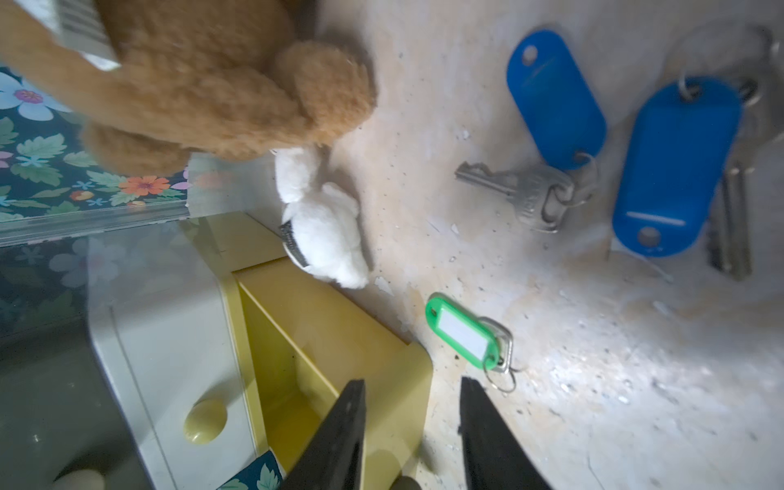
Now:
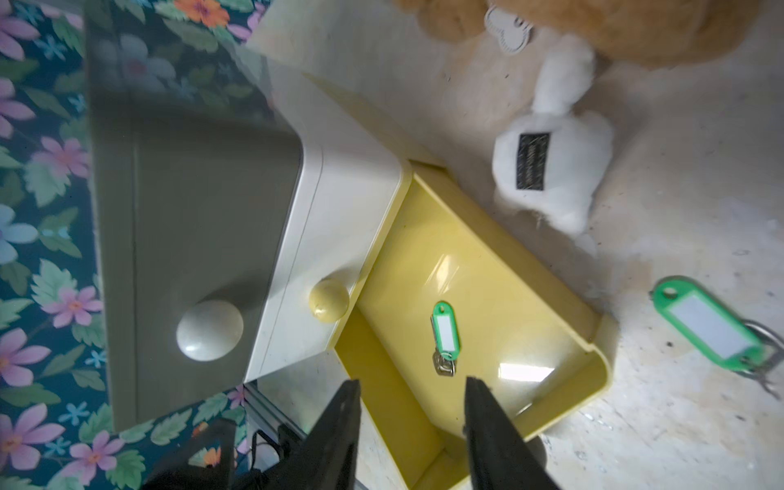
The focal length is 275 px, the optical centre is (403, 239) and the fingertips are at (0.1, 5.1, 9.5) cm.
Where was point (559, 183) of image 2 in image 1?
[312, 256]
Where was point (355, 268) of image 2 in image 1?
[233, 378]
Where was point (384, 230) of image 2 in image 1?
[240, 335]
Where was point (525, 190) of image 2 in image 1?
[306, 267]
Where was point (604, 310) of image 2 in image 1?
[413, 340]
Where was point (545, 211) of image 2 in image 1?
[328, 277]
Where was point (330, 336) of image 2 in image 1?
[254, 439]
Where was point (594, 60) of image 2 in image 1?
[310, 149]
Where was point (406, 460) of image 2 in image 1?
out of view
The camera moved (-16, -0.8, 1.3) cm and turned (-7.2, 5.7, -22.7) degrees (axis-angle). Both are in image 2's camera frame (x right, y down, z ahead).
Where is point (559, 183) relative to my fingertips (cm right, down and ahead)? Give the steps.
In image 1: (312, 256)
Lens distortion: small
Without the rotation = (312, 256) rotated by (7.2, -5.7, 22.7) degrees = (288, 178)
Disparity in x = 288 − 559 = -271 px
Pixels from centre = 288 − 403 = -115 px
Depth = (focal length × move right − pixels from centre × move ahead) / disparity = (275 × (-16) − (-115) × 1.3) / (-271) = (-4400 − (-149.5)) / (-271) = -4250.5 / (-271) = 15.7 cm
Right of the camera ≈ 8.8 cm
Down from the camera ≈ -3.0 cm
From the fingertips = (right, down, depth) − fingertips = (8.8, -3.0, 15.7) − (0.1, 5.1, 9.5) = (8.7, -8.1, 6.2) cm
If I closed now, would that point be between the fingertips? no
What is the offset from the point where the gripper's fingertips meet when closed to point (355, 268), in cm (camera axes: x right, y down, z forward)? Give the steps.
In image 1: (233, 378)
Lens distortion: small
Without the rotation = (233, 378) rotated by (7.2, -5.7, 22.7) degrees = (164, 264)
Disparity in x = 164 − 355 = -191 px
Pixels from centre = 164 − 403 = -239 px
Depth = (focal length × move right − pixels from centre × move ahead) / disparity = (275 × (-16) − (-239) × 1.3) / (-191) = (-4400 − (-310.7)) / (-191) = -4089.3 / (-191) = 21.4 cm
Right of the camera = (x − centre x) × depth / focal length = (355 − 403) × 21.4 / 275 = -3.7 cm
Down from the camera = (y − centre y) × depth / focal length = (268 − 239) × 21.4 / 275 = 2.3 cm
From the fingertips = (right, down, depth) − fingertips = (-3.7, 2.3, 21.4) − (0.1, 5.1, 9.5) = (-3.8, -2.8, 11.9) cm
If I closed now, would that point be between the fingertips? no
